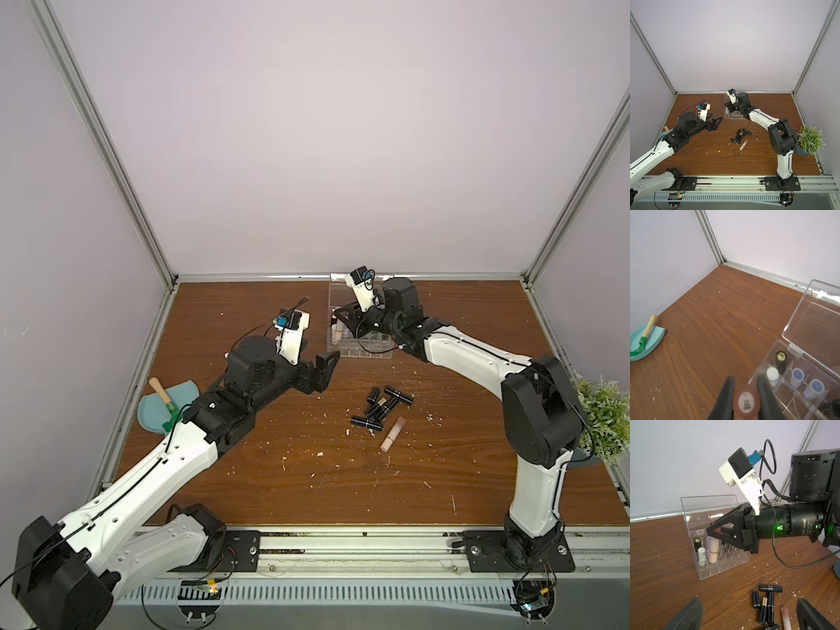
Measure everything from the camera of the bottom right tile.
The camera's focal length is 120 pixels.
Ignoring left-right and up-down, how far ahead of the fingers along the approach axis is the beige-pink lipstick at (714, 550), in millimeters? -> 156 millimeters.
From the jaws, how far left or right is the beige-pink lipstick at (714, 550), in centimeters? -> 8 centimeters to the left.
